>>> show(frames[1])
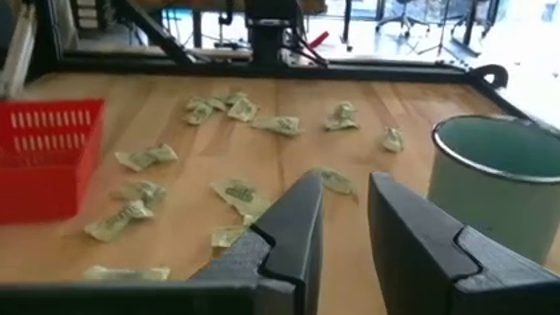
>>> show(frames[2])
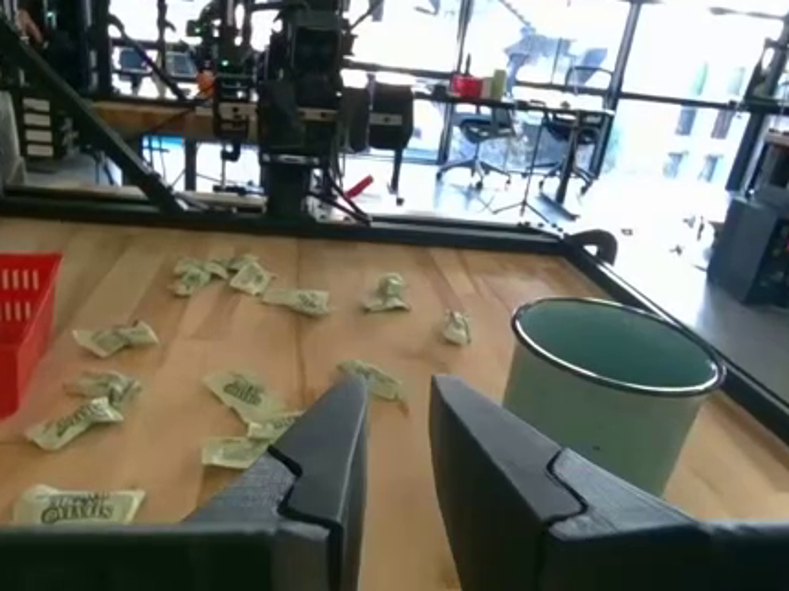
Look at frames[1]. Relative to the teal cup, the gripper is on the left.
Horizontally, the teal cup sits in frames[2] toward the right.
